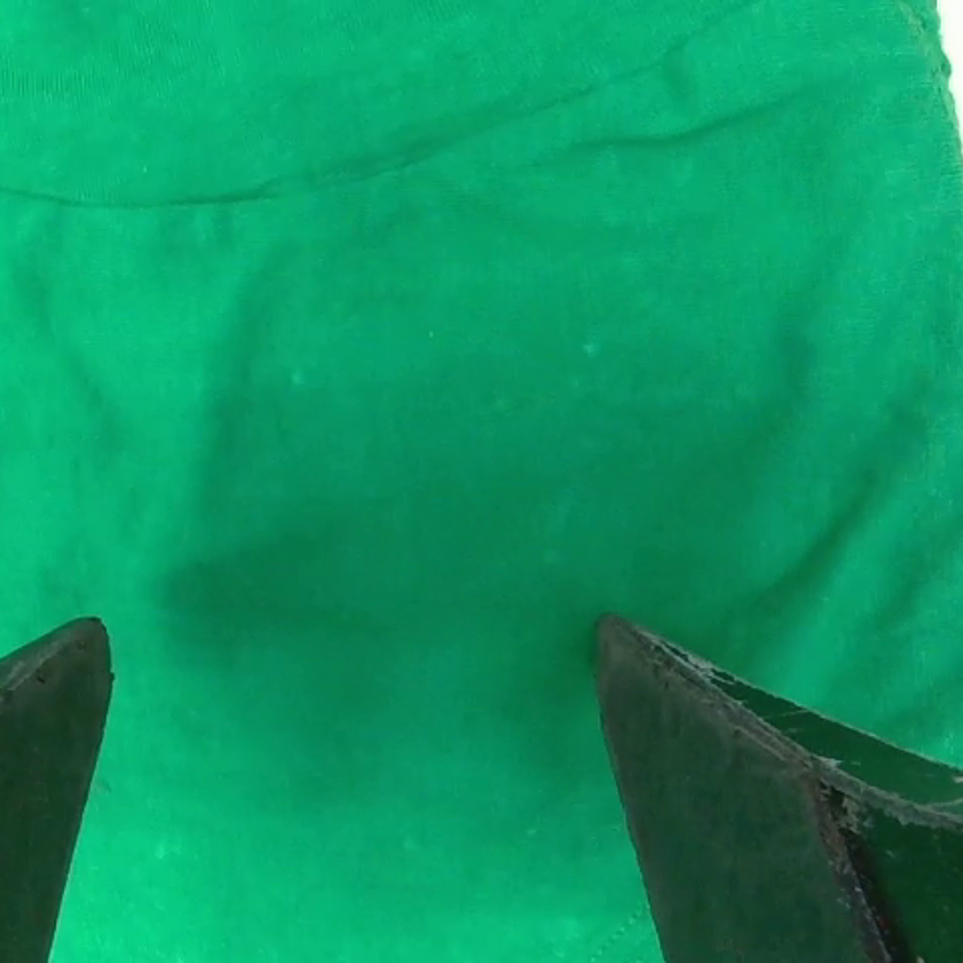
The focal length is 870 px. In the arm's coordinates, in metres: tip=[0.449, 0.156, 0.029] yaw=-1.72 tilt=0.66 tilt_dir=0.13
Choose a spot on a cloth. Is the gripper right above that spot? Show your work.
Cloth: at (344, 340)
Spot straight below the gripper: (366, 625)
Gap right in the image ≈ -0.004 m
Gap up in the image ≈ 0.051 m
Image right, in the arm's axes = (cos(yaw), sin(yaw)) = (cos(-1.72), sin(-1.72)) = (-0.149, -0.989)
Image up, in the arm's axes = (-sin(yaw), cos(yaw)) = (0.989, -0.149)
Move = gap right × image right + gap up × image up = -0.004 × (-0.149, -0.989) + 0.051 × (0.989, -0.149) = (0.051, -0.004) m
New position = tip + move = (0.449, 0.156) + (0.051, -0.004) = (0.500, 0.152) m
Distance to move = √(0.051² + (-0.004)²) = 0.051 m
Lined up (within 0.02 m)? 0.051 ≥ 0.02, so no
